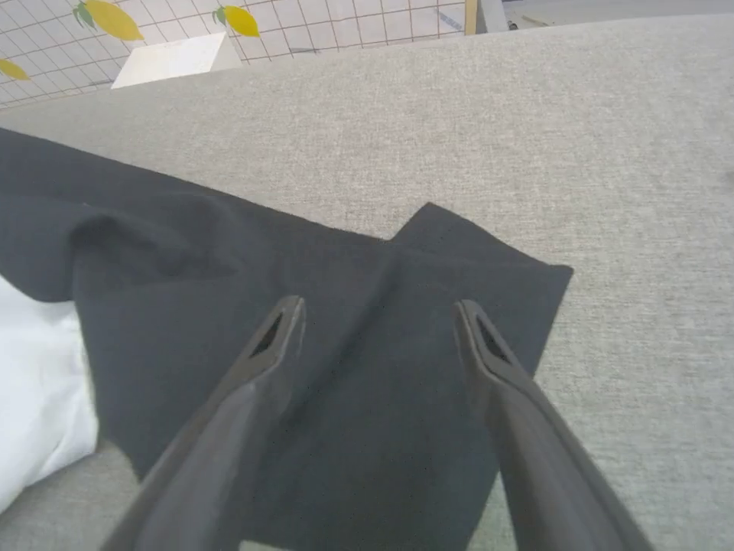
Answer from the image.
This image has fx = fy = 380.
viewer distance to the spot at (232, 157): 0.22 m
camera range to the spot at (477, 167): 0.18 m
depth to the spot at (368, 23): 0.69 m
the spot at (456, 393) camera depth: 0.13 m
